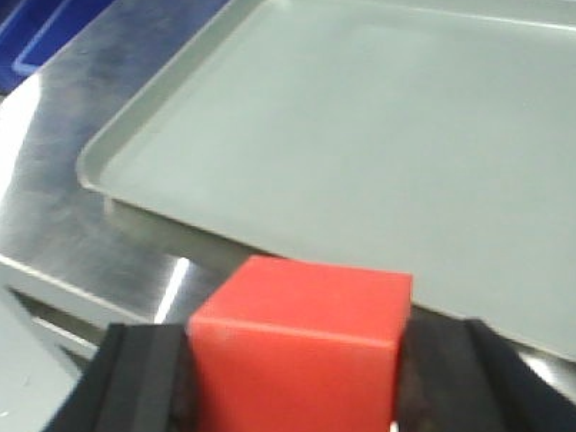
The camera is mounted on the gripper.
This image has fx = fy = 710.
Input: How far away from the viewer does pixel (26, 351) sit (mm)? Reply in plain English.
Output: 1306 millimeters, roughly.
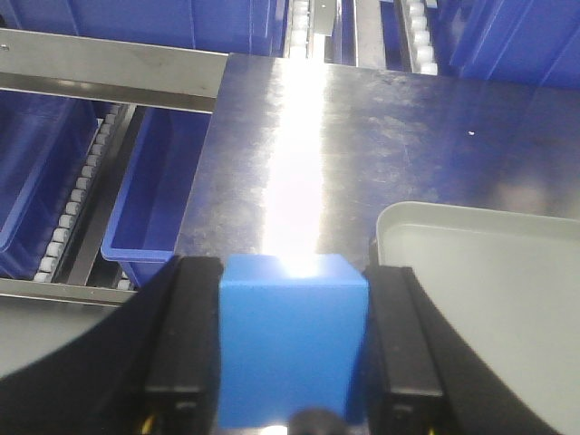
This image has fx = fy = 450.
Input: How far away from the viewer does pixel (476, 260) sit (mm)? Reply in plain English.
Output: 317 millimeters, roughly.
